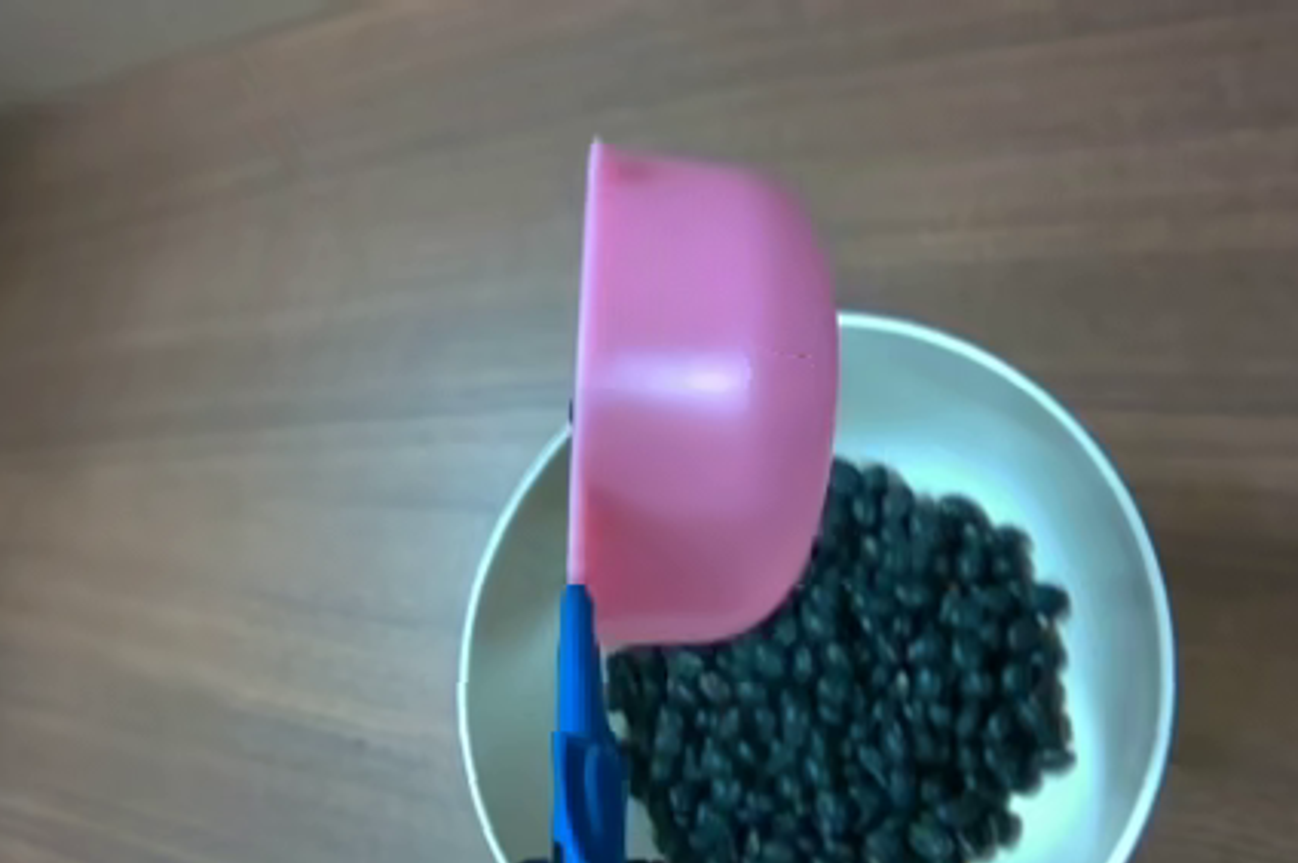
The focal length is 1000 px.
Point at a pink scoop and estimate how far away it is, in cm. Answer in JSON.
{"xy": [708, 359], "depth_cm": 11.8}
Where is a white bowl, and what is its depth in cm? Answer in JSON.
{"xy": [944, 420], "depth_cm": 24.7}
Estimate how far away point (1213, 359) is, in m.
0.289
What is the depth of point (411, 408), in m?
0.448
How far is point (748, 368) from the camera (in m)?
0.119
